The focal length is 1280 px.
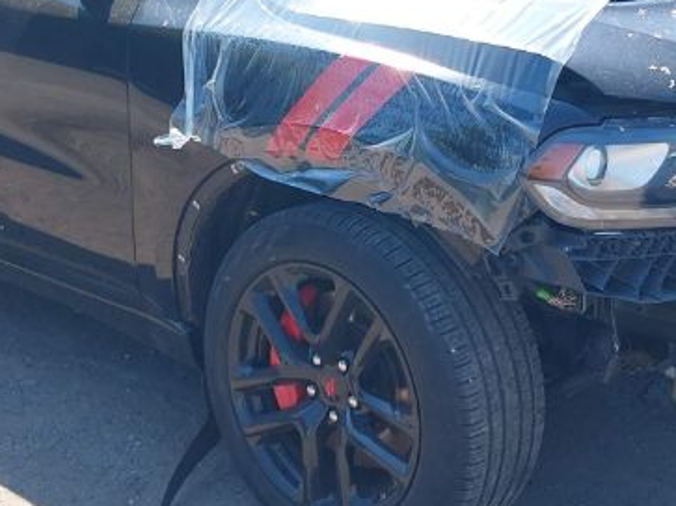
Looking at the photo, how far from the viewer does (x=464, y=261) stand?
2872 millimetres

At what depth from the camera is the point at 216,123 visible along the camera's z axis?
10.2ft

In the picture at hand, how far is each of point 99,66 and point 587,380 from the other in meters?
1.50

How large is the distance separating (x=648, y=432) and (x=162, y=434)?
1.44 metres

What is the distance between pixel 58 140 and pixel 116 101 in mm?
298

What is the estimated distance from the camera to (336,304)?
304 cm

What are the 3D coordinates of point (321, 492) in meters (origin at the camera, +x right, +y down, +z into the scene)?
(-0.04, 0.59, 3.24)

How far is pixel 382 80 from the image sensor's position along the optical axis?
285 centimetres

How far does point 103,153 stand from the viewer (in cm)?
347

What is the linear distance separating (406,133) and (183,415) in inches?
59.9

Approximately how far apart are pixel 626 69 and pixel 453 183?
17.9 inches

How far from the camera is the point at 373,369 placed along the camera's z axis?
10.1ft

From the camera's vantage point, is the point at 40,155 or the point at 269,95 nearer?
the point at 269,95

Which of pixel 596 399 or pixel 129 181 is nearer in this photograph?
pixel 129 181

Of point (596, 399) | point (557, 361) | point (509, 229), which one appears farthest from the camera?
point (596, 399)

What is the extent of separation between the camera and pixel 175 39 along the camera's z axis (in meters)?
3.22

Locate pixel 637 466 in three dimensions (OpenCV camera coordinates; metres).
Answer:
(0.84, 0.59, 3.72)

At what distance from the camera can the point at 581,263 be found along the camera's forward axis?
2.74 m

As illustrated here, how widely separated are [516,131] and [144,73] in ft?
3.57

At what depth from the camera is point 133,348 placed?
4411 mm

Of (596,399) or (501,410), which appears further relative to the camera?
(596,399)

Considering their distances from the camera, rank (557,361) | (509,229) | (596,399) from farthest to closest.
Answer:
(596,399) > (557,361) > (509,229)

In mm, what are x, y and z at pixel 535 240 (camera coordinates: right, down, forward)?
(415, -28, 2729)
